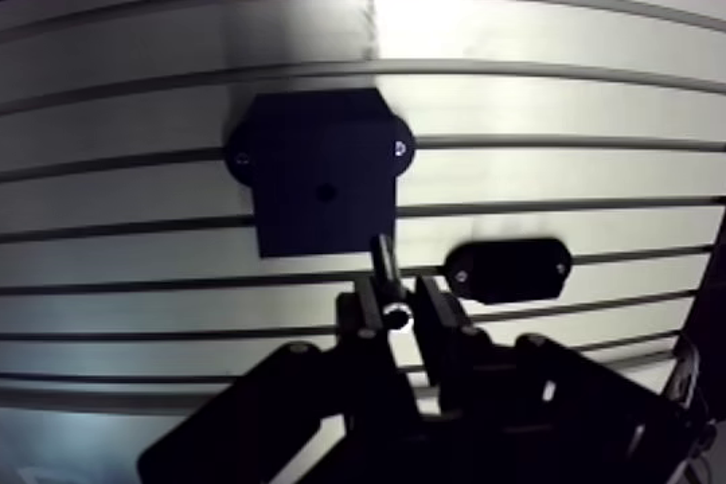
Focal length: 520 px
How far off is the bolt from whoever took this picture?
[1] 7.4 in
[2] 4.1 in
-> 1
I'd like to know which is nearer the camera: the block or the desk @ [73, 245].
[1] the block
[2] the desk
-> 1
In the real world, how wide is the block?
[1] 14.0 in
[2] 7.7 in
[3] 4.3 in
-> 3
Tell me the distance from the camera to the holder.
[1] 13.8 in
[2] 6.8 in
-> 1
